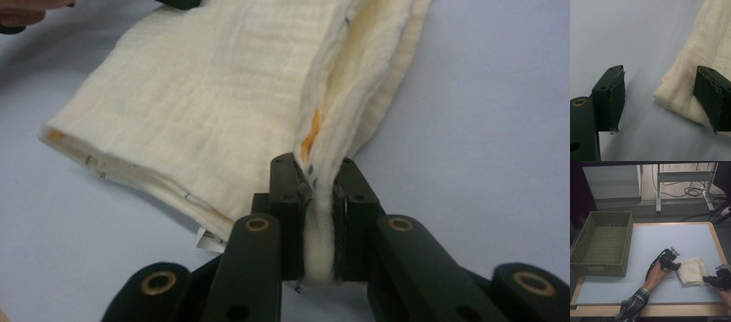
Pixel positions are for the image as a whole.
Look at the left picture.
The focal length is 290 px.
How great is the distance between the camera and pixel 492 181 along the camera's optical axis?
10.3cm

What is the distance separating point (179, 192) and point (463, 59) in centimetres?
12.8

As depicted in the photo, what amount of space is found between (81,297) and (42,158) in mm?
88

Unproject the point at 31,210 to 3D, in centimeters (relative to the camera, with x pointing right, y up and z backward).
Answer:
(-13.5, -2.6, -15.4)

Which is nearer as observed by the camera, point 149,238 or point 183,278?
point 183,278

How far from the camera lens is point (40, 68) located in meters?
0.20

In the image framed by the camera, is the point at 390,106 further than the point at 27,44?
No

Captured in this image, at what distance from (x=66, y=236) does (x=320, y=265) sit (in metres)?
0.13

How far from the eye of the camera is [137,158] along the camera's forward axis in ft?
0.35

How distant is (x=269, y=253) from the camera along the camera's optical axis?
6.1cm

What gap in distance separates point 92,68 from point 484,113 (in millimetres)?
225

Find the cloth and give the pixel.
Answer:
(222, 86)

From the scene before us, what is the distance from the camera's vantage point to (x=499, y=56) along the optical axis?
0.12m

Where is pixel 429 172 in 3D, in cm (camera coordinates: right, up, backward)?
(5.5, -0.4, -11.0)

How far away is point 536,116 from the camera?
0.355 feet

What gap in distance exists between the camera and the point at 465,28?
0.13 meters

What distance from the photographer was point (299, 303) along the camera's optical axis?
0.09 metres

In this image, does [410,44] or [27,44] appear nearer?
[410,44]
